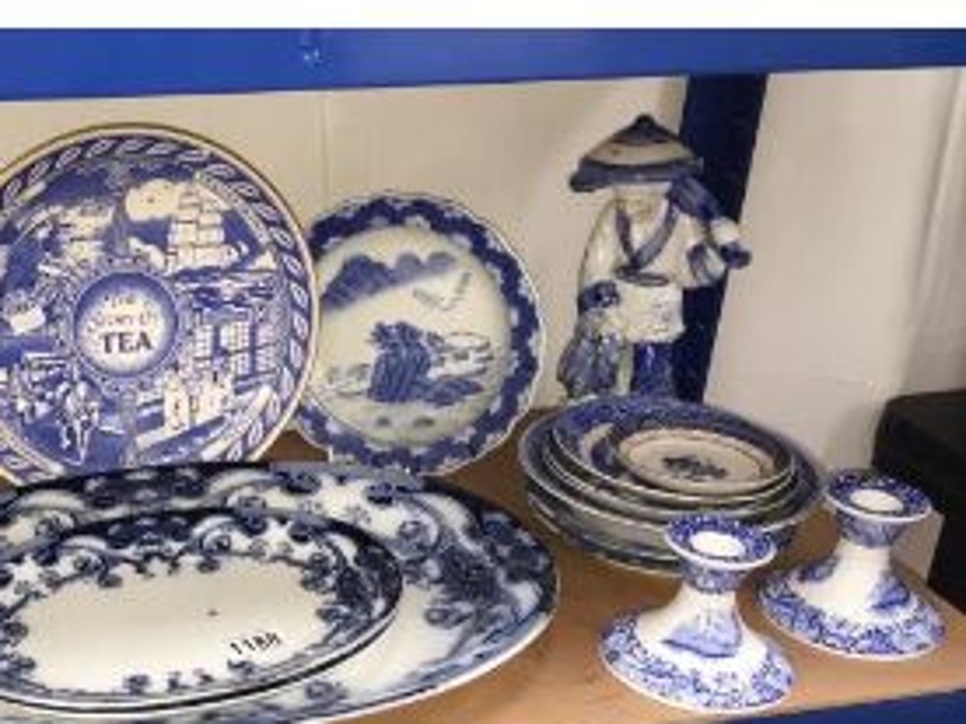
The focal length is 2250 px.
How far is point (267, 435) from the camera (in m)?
1.33
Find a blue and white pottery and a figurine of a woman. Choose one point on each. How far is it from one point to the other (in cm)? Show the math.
Blue and white pottery: pixel (400, 666), depth ≈ 119.5 cm
Figurine of a woman: pixel (642, 260), depth ≈ 131.0 cm
Difference across the image ≈ 27.4 cm
Depth difference = 131.0 - 119.5 = 11.5 cm
Total distance = √(difference across the image² + depth difference²) = √(27.4² + 11.5²) = 29.7 cm
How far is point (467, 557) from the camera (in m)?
1.27
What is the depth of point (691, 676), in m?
1.19
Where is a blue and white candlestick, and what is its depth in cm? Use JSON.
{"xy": [701, 627], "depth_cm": 119.5}
